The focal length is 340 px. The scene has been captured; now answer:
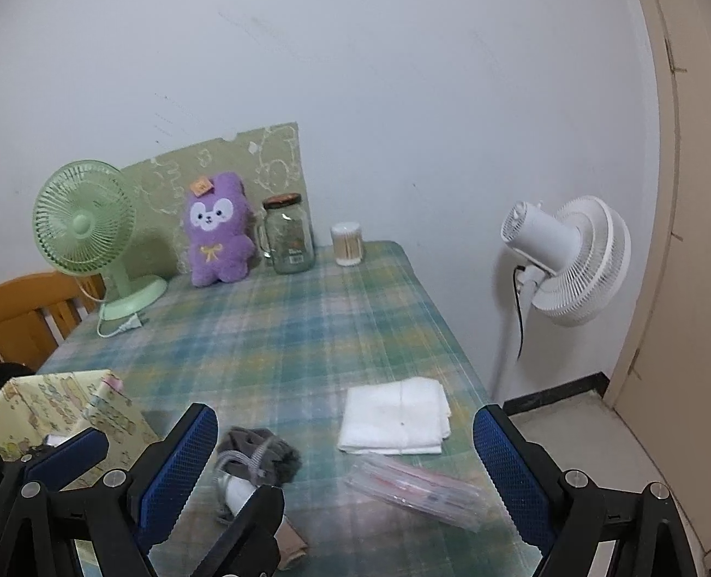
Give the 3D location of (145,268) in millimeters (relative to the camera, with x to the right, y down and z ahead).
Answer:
(-507, -59, 704)

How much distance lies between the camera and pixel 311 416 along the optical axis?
306 millimetres

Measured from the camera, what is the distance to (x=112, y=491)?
0.182 feet

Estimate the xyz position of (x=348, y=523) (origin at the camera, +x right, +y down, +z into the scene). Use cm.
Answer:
(-0.3, 17.1, 20.3)

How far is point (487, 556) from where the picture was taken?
6.35 inches

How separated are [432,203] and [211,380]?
58.1cm

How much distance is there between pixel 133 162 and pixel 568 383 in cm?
154.6

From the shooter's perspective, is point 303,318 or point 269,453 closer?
point 269,453

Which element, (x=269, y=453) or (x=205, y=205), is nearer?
(x=269, y=453)

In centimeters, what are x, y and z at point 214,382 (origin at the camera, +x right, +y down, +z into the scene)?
(-16.7, 10.9, 36.5)

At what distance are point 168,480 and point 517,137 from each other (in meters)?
0.848

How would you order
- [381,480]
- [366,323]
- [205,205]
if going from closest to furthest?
[381,480]
[366,323]
[205,205]

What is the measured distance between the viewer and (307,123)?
0.625 m

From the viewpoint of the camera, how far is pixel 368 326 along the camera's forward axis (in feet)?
1.434

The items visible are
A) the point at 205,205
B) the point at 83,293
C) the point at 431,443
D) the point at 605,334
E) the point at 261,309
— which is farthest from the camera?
the point at 605,334

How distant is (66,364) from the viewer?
0.423 meters

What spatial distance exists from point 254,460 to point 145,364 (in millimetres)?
296

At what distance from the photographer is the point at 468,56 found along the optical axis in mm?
584

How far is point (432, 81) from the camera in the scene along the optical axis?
23.88 inches

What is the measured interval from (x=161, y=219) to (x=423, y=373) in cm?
65.2

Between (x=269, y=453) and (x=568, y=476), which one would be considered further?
(x=269, y=453)

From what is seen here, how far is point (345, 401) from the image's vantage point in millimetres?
322

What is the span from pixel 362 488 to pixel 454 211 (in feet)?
2.129
